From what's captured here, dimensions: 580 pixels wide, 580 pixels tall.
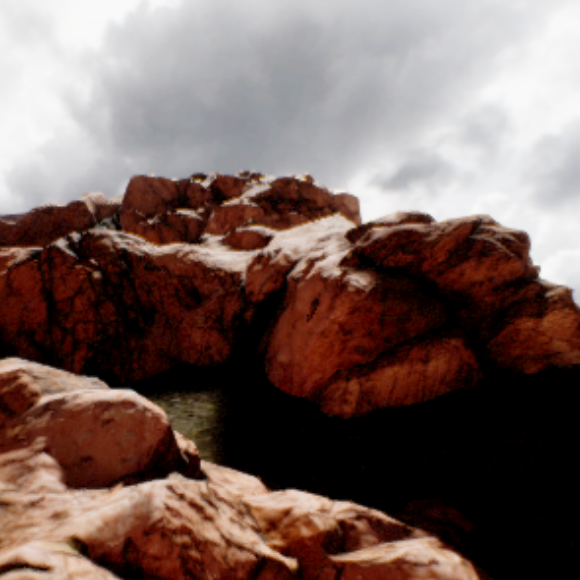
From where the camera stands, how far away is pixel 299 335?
108 feet

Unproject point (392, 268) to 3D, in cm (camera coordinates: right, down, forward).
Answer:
(476, -87, 3233)

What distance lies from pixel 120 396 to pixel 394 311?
1526 cm

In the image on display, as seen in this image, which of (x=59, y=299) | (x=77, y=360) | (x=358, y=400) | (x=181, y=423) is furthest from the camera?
(x=59, y=299)

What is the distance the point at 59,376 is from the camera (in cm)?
2183

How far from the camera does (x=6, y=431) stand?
747 inches

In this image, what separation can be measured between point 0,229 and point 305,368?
56402 millimetres

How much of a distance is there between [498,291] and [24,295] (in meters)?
29.2

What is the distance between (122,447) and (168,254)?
90.5 feet

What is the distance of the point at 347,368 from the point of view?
30700 millimetres

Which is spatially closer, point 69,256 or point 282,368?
point 282,368

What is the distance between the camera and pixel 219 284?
42051 mm

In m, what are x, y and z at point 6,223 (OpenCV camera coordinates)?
(-35.14, -8.22, 74.57)

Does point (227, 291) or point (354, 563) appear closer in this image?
point (354, 563)

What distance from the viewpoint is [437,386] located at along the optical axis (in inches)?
1179

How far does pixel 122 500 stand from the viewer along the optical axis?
15442 millimetres

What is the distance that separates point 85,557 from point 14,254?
35.1 metres

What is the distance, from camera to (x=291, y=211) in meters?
70.8

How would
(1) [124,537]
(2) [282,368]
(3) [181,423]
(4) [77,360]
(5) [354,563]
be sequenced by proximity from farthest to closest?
(4) [77,360]
(2) [282,368]
(3) [181,423]
(5) [354,563]
(1) [124,537]

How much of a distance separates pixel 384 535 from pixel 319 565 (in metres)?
2.83

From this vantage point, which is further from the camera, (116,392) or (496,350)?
(496,350)

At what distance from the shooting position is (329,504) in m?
21.2

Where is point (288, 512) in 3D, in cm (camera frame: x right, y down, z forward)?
(-10, 722, 1992)
